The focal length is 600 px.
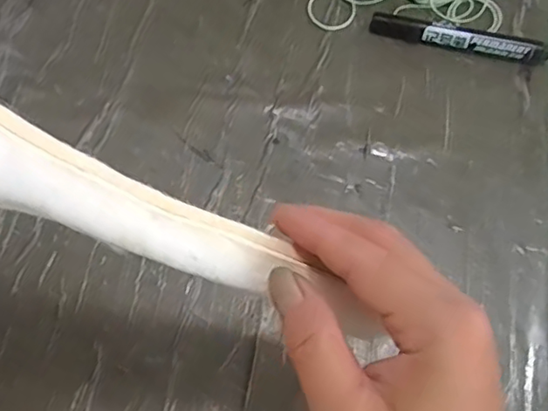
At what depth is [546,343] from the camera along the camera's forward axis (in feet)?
1.317

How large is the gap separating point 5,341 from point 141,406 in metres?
0.103

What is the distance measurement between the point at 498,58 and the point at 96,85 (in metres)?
0.326

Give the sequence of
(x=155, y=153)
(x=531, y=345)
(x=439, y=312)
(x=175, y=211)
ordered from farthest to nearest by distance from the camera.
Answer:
(x=155, y=153), (x=531, y=345), (x=175, y=211), (x=439, y=312)

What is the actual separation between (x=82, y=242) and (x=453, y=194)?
274 mm

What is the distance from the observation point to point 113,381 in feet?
1.296

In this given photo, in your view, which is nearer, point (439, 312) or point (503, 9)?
point (439, 312)

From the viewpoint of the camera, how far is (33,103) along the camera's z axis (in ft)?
1.551

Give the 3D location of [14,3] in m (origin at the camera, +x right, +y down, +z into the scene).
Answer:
(-0.220, -0.171, 0.512)

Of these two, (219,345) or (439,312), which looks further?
(219,345)

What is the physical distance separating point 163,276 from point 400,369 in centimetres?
24.9

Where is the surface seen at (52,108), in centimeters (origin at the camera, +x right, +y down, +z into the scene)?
(-17.4, -7.6, 47.4)

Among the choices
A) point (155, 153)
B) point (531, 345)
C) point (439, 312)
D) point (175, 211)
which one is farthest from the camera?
point (155, 153)

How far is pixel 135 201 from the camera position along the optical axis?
0.713 feet

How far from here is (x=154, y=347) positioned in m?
0.404

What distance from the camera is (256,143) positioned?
0.465m

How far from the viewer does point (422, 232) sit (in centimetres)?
43.9

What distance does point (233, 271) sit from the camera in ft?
0.766

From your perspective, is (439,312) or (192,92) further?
(192,92)

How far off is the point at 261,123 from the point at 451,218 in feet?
0.532

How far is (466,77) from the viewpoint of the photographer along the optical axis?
0.482 meters

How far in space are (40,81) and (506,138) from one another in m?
0.369

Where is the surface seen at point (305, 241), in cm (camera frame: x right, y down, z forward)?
(1.2, 1.4, 23.3)
